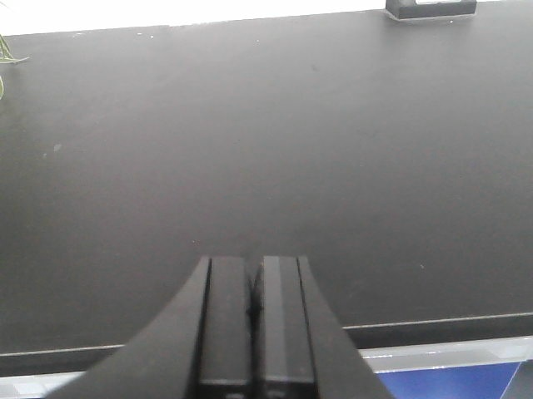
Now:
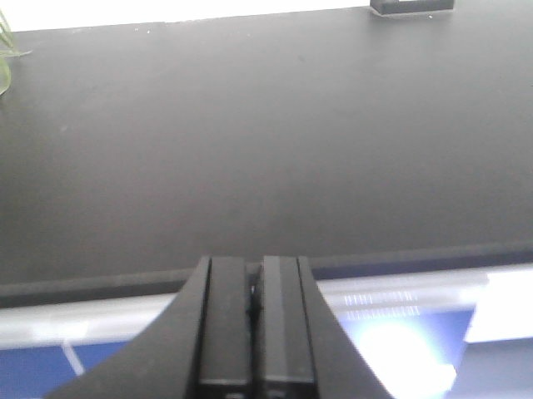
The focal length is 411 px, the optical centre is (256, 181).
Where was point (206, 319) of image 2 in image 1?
on the gripper
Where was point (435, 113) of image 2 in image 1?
[465, 133]
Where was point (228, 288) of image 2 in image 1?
on the gripper
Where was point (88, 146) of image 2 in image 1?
[83, 169]
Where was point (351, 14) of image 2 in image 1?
[366, 18]
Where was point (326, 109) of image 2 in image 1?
[344, 127]
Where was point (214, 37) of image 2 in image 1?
[221, 43]
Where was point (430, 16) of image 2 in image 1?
[451, 21]
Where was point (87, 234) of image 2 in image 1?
[77, 278]
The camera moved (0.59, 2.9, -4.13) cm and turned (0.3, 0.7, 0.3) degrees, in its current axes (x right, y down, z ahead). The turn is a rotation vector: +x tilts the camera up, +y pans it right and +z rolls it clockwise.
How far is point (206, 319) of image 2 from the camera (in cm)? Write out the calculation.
Match in image 1: it moves with the camera, so can't triangulate
Depth ≈ 9.4 cm
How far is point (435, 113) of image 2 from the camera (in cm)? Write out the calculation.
Match in image 1: (465, 133)
Lens distortion: small
Without the rotation = (465, 133) rotated by (-0.3, -0.7, -0.3) degrees = (458, 134)
Shift in x = 458 - 435 = 23 px
Pixels from centre = 458 - 256 = 202 px
Depth = (focal length * move right - pixels from centre * move ahead) / shift = (411 * 0.59 - 202 * (-4.13)) / 23 = (242.49 - (-834.26)) / 23 = 1076.75 / 23 = 46.8 cm
